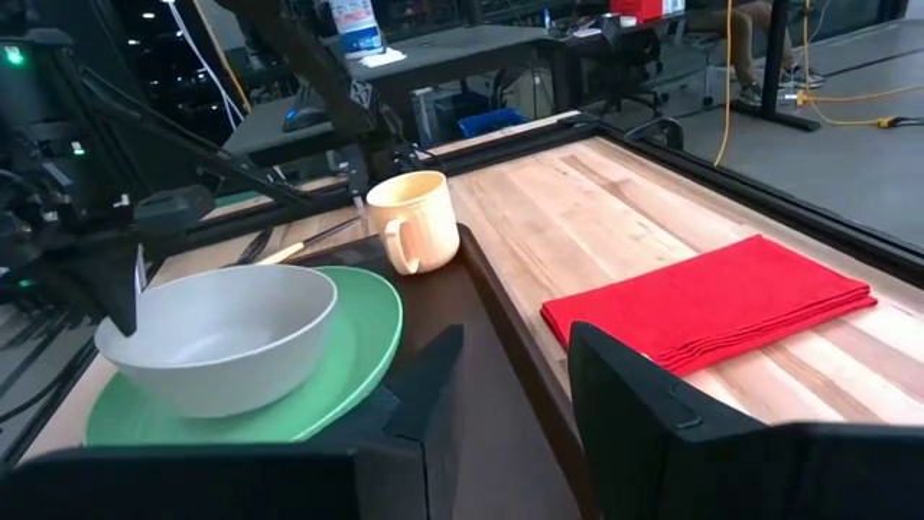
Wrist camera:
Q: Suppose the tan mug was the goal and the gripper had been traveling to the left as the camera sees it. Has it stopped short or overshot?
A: stopped short
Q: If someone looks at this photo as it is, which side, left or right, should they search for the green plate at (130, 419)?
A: left
